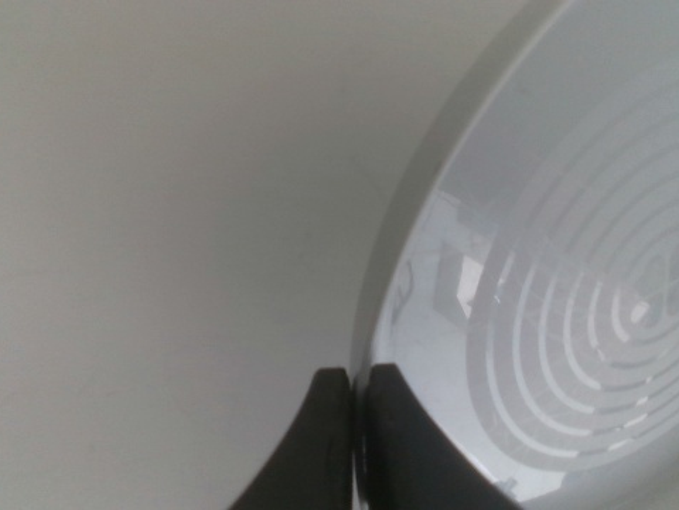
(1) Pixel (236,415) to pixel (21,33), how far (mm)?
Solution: Around 134 millimeters
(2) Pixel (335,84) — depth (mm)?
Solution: Around 196 millimeters
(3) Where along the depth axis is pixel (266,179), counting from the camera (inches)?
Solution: Around 7.9 inches
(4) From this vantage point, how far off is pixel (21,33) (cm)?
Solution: Around 18.0 centimeters
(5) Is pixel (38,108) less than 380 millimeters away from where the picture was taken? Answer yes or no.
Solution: Yes
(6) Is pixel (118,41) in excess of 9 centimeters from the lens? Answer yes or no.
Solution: Yes
